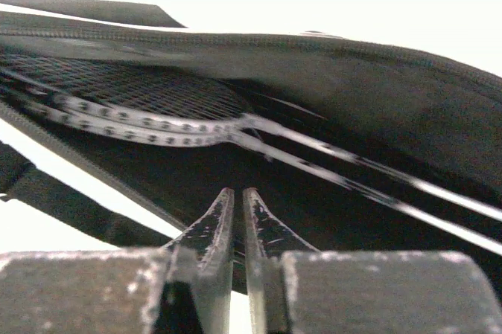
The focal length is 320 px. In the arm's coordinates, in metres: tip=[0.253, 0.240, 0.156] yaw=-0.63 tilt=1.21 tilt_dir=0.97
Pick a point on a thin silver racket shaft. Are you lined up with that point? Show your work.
Thin silver racket shaft: pixel (261, 123)
Going straight down, the gripper lands at: (251, 228)
Offset right in the image ≈ 0.012 m
Offset up in the image ≈ 0.031 m
Image right, in the arm's axes = (cos(yaw), sin(yaw)) = (cos(-0.63), sin(-0.63)) = (0.808, -0.589)
Image up, in the arm's axes = (-sin(yaw), cos(yaw)) = (0.589, 0.808)
Move = offset right · image right + offset up · image up = 0.012 · (0.808, -0.589) + 0.031 · (0.589, 0.808) = (0.028, 0.018) m
Goal = tip + move = (0.253, 0.240) + (0.028, 0.018) = (0.281, 0.258) m
Length of the move = √(0.028² + 0.018²) = 0.033 m
Lined up (within 0.02 m)? 0.033 ≥ 0.02, so no
